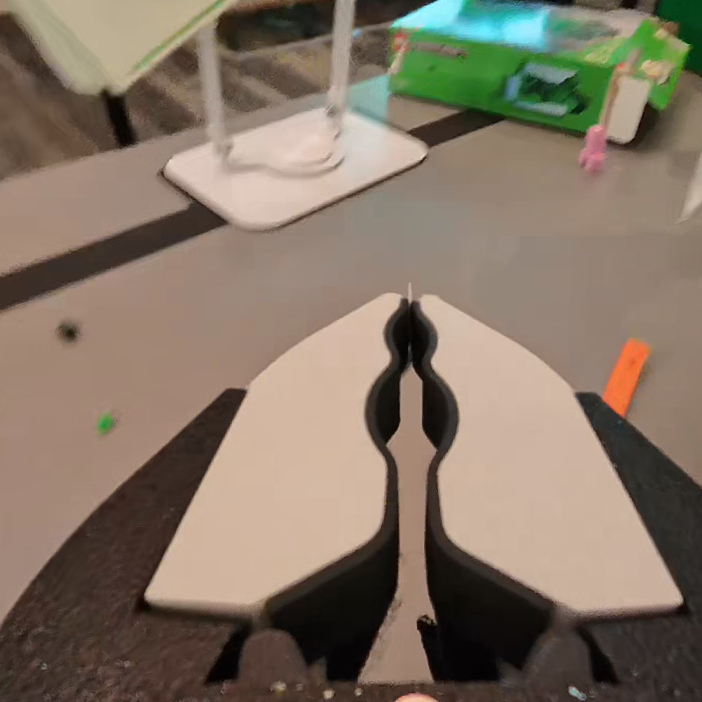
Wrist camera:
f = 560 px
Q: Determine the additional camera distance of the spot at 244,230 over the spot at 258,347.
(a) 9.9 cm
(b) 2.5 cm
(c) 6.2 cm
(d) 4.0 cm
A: (a)
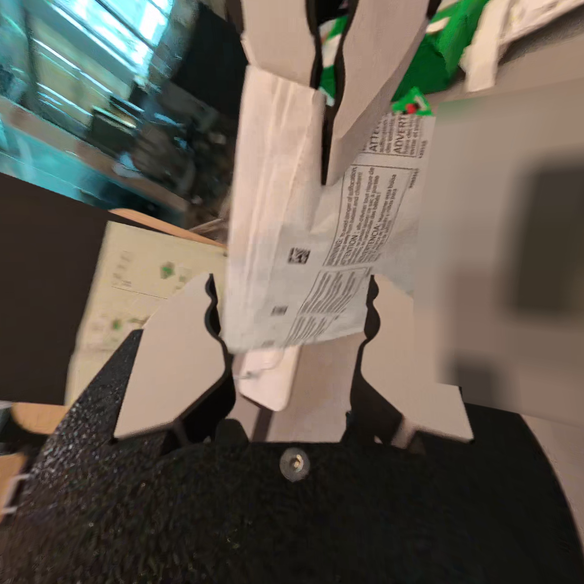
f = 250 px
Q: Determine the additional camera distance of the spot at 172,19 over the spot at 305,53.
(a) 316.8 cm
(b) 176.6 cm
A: (a)
